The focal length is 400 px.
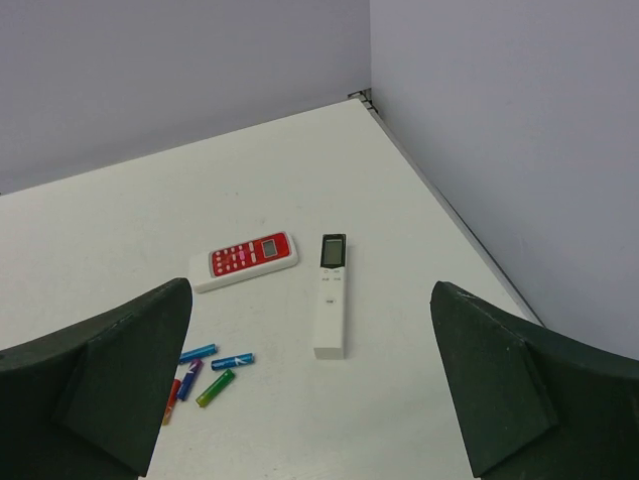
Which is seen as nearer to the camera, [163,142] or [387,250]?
[387,250]

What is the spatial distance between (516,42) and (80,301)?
1.831ft

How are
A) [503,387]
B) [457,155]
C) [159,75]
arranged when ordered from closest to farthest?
1. [503,387]
2. [457,155]
3. [159,75]

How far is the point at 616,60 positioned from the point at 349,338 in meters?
0.32

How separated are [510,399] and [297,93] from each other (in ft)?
2.33

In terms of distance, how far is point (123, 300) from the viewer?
484 mm

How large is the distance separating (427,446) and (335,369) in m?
0.11

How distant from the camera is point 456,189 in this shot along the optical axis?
542 millimetres

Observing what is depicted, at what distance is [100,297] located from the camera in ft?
1.61

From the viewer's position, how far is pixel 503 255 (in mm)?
474

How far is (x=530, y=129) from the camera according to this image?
1.217ft

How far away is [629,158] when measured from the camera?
0.28 metres

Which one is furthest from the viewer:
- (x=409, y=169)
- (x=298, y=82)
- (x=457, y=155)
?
(x=298, y=82)

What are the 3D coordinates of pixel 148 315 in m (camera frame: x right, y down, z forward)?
(-0.048, 0.021, 0.111)

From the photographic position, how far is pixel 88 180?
2.164 feet

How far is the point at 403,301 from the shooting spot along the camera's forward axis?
0.44m

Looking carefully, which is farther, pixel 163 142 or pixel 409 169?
pixel 163 142

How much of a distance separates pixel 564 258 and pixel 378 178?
10.57 inches

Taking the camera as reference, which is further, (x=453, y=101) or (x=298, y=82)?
(x=298, y=82)

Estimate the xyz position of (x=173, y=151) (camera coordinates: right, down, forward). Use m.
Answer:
(-0.253, -0.153, 0.684)

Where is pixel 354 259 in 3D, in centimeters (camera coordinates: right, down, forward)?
(4.2, 2.4, 48.3)

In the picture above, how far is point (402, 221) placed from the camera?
1.687 feet

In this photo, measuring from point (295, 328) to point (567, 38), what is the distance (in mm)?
355
